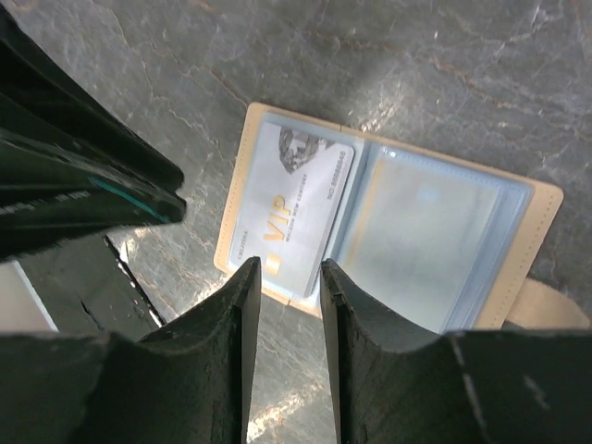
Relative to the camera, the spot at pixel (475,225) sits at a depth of 16 cm.
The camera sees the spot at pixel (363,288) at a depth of 19 cm.
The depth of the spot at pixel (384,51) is 17 cm.
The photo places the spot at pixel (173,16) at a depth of 23 cm.
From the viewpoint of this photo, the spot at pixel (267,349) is 23 cm away.
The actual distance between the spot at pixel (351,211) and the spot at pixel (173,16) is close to 17 cm.
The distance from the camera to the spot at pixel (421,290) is 18 cm.
